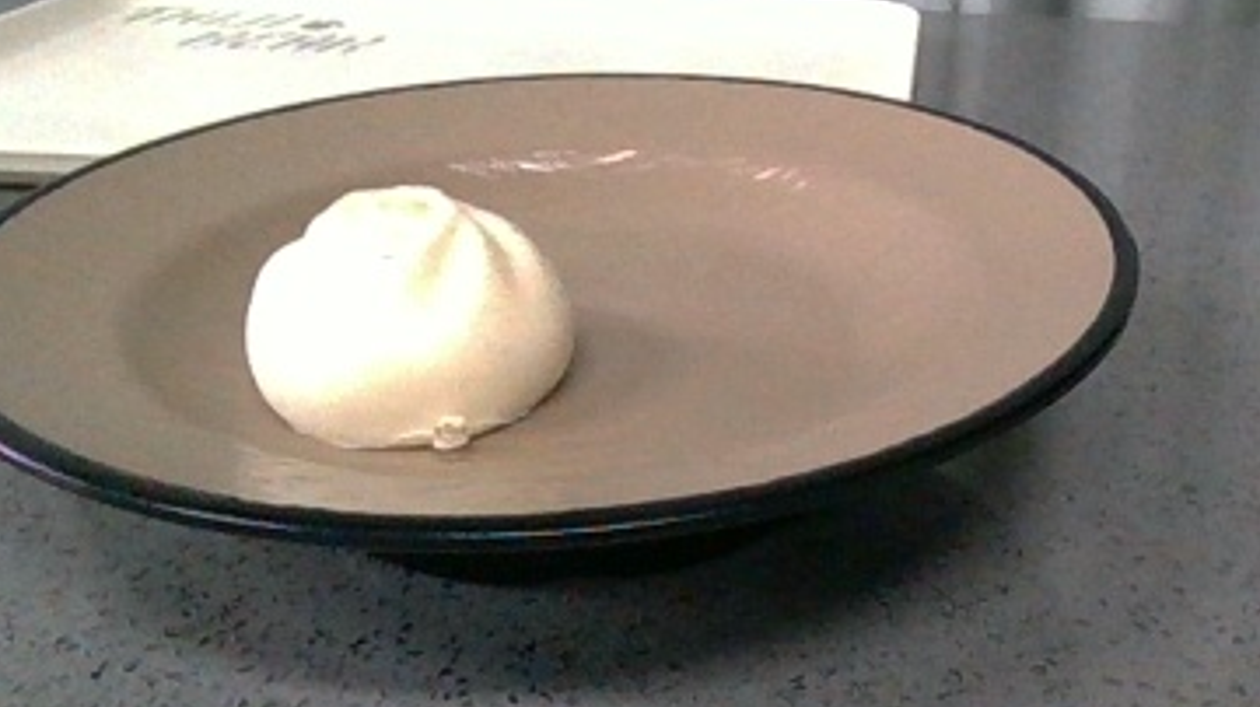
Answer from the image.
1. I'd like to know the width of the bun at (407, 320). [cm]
5.6
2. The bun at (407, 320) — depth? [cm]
23.1
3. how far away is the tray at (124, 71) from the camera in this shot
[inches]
22.2
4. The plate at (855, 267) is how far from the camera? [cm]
30.7
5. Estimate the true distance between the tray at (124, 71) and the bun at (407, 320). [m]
0.422
